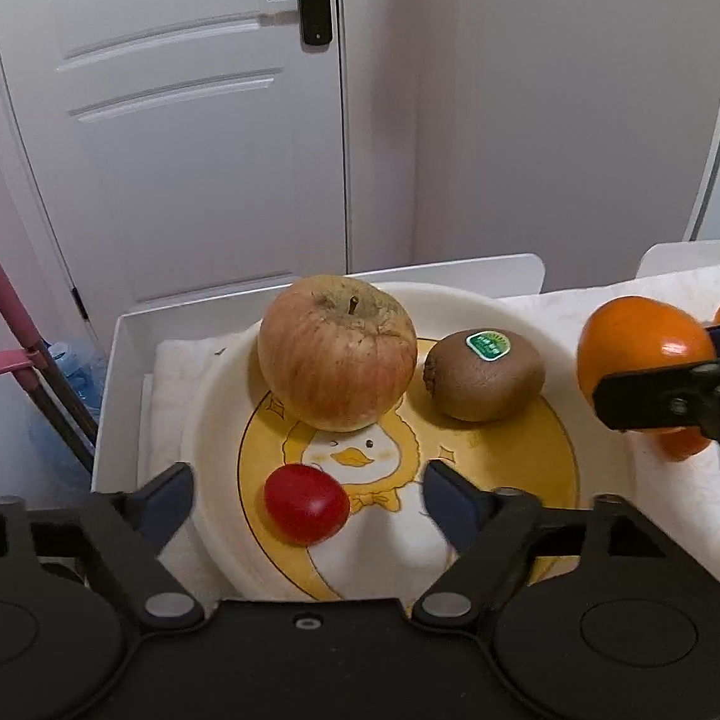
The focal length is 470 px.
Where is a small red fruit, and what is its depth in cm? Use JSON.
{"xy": [307, 504], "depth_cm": 17.1}
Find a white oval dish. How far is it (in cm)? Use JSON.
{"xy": [517, 322], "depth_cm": 23.8}
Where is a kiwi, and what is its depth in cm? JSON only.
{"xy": [486, 376], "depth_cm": 20.0}
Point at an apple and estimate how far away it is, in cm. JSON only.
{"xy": [337, 355], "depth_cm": 18.0}
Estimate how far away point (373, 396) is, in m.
0.187
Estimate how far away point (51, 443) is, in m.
0.769
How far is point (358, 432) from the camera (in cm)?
22.4
